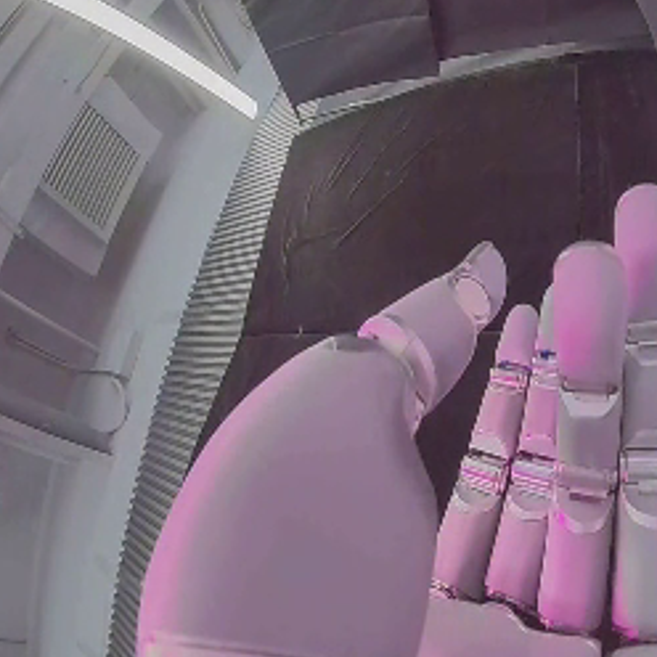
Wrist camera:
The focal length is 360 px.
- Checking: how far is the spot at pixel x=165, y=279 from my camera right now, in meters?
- It's 1.87 m away.
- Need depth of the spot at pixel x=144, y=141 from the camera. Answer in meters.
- 2.00 m from the camera.
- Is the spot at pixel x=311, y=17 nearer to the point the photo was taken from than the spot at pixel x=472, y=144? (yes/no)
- No
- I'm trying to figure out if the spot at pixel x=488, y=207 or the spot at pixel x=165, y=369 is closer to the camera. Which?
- The spot at pixel x=488, y=207, it seems.
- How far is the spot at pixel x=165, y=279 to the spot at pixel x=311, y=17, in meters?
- Roughly 1.24 m in a straight line.
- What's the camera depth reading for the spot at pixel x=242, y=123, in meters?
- 2.03 m.
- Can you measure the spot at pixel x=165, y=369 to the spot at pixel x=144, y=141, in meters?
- The distance is about 1.14 m.
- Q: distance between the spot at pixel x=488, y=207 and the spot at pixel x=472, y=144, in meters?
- Looks like 0.21 m.
